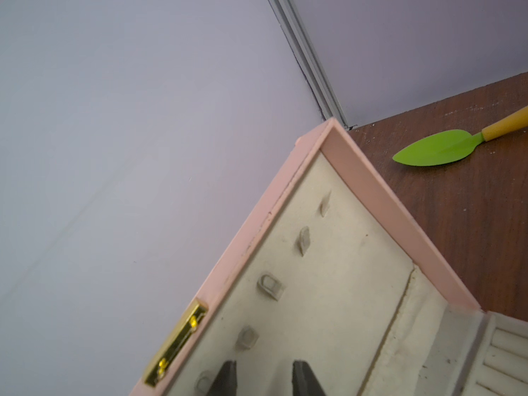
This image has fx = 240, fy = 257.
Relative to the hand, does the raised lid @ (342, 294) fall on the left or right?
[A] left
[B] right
B
